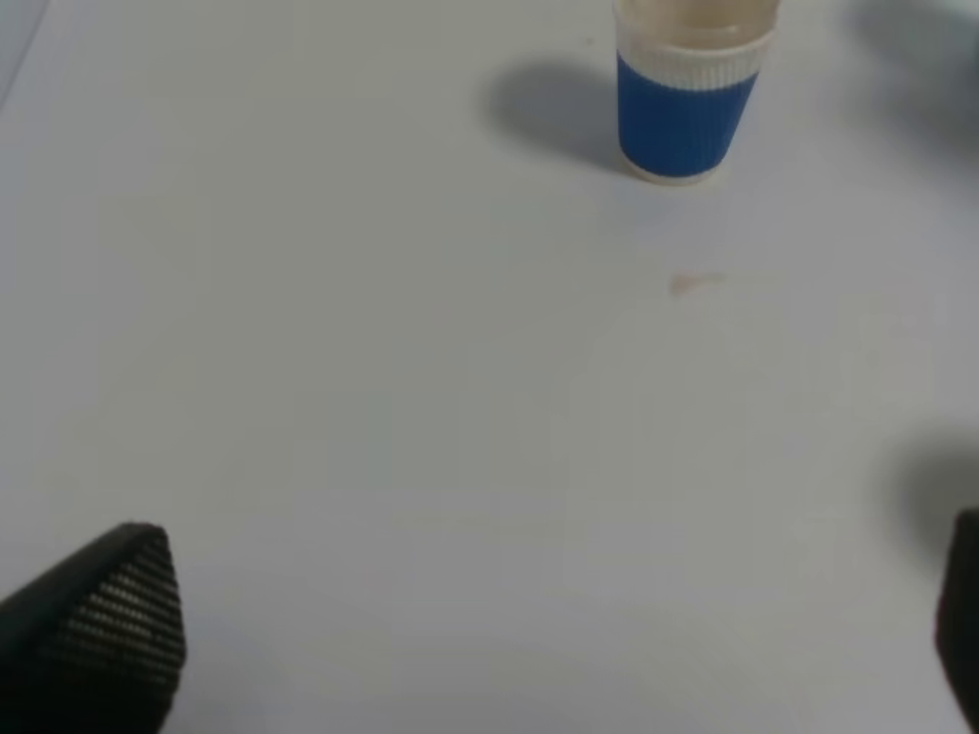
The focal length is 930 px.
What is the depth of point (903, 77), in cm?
52.6
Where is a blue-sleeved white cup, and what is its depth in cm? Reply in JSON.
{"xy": [689, 77], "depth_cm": 41.3}
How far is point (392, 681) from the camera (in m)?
0.334
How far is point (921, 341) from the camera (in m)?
0.422
